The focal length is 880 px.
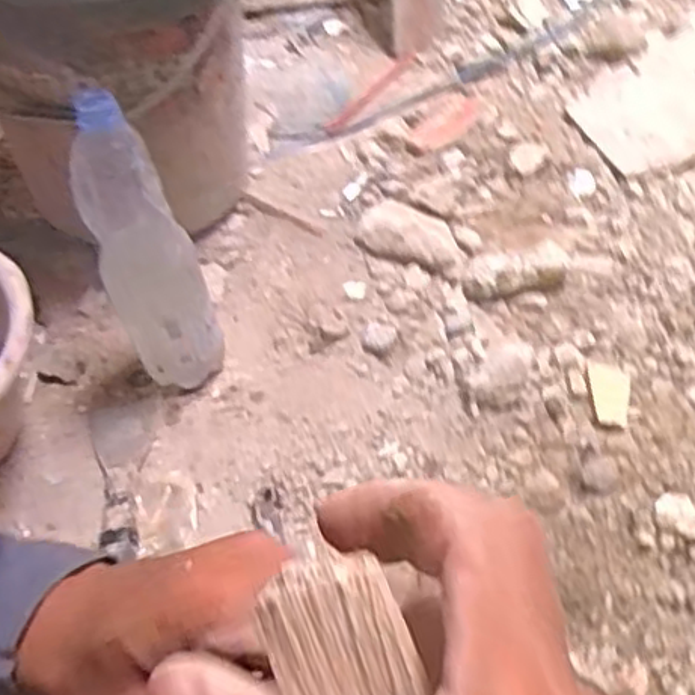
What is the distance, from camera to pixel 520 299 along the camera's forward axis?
0.951 metres

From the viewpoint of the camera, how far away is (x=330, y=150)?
1119mm

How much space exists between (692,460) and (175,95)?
607mm

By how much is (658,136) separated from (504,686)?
3.454ft

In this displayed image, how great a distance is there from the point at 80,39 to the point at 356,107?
1.469 ft

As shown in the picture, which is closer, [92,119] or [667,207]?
[92,119]

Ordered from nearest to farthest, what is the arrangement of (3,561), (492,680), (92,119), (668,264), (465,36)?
(492,680)
(3,561)
(92,119)
(668,264)
(465,36)

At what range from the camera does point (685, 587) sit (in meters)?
0.748

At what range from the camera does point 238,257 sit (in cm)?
103.2

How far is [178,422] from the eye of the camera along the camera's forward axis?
0.894m

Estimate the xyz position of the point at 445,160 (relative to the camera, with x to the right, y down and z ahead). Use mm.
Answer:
(123, -233, 1086)

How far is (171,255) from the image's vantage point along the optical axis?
0.791 metres

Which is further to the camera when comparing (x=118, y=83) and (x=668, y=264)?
(x=668, y=264)

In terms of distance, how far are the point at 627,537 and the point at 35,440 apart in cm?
58.2

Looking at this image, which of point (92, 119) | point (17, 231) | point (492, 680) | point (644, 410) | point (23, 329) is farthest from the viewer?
point (17, 231)

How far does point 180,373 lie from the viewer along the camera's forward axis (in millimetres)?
902

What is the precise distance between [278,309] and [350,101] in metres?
0.343

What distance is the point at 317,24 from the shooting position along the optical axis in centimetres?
127.4

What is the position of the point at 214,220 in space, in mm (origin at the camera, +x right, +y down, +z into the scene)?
(-157, -151, 1049)

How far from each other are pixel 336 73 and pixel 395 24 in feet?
0.405

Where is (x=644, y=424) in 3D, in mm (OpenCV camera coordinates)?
(288, 74, 848)

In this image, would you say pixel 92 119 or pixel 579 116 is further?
pixel 579 116

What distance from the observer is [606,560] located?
0.768 meters
